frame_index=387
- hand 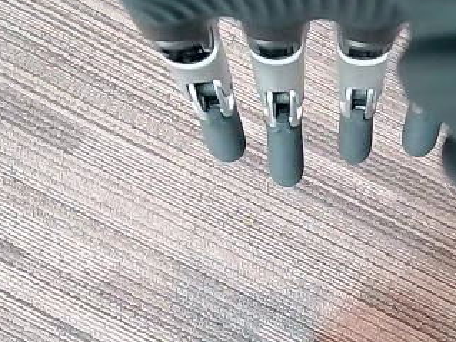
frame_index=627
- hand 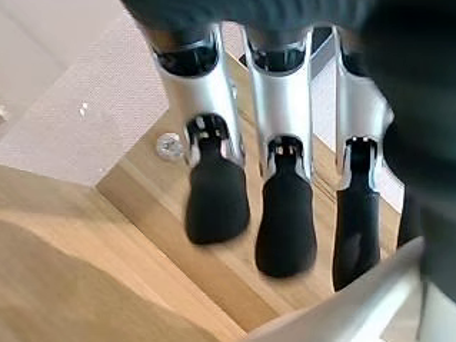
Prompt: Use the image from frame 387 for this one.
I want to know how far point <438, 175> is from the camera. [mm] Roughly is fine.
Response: Its depth is about 438 mm.

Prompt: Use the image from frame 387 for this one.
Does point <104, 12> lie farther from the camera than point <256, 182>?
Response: yes

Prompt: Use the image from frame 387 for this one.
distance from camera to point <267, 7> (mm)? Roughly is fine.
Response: 84 mm from the camera.

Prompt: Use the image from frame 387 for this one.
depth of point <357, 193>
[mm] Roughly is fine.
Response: Close to 444 mm.

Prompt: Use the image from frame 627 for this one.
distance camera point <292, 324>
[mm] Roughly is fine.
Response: 81 mm or so.

